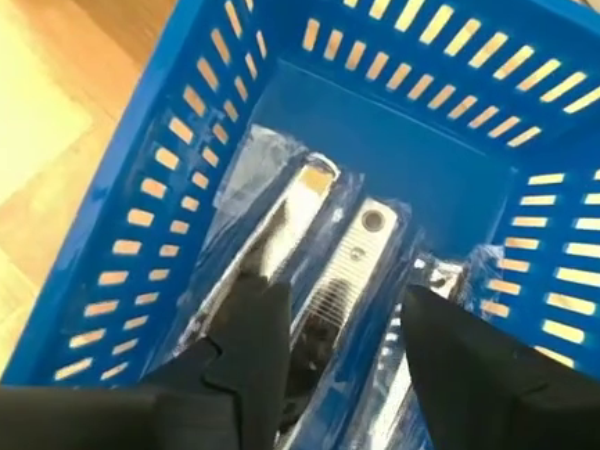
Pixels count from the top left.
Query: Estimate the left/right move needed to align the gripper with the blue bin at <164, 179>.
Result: 4.4cm to the left
